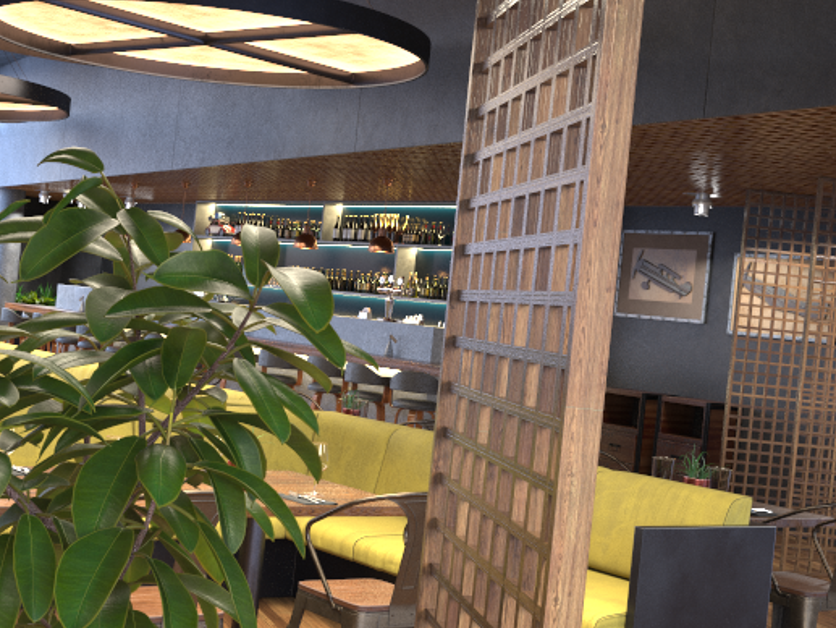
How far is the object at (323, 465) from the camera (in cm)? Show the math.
Edge pixels: (321, 442), (320, 500)
Physical span ≈ 22.9 cm
Apparent span = √((321 - 320)² + (500 - 442)²) = 58 px
Focal length ≈ 1430 px
Depth = focal length · physical span / apparent span = 1430 · 22.9 / 58 = 564.6 cm
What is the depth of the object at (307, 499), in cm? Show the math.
Edge pixels: (282, 498), (336, 501)
Physical span ≈ 20.5 cm
Apparent span = √((336 - 282)² + (501 - 498)²) = 54 px
Depth = focal length · physical span / apparent span = 1430 · 20.5 / 54 = 542.9 cm
